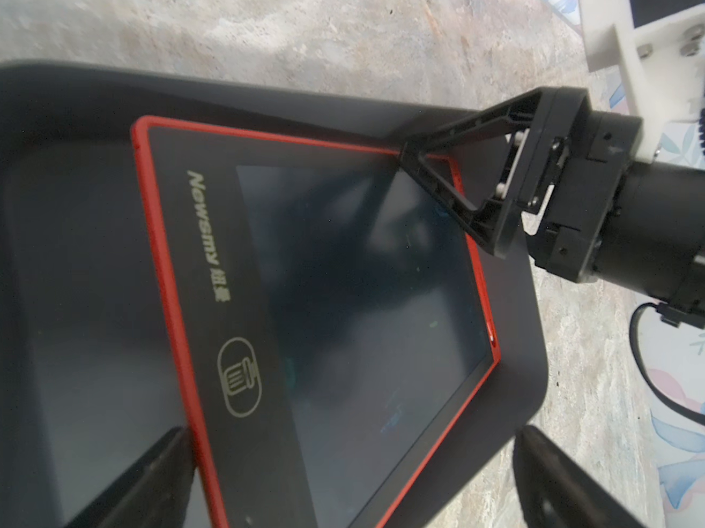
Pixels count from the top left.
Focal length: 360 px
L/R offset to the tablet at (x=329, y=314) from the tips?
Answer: Left by 0.5in.
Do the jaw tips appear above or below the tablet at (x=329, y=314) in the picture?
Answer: Below.
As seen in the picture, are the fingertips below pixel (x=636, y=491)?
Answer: No.
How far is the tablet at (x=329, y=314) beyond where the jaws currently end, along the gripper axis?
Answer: 2.6in.
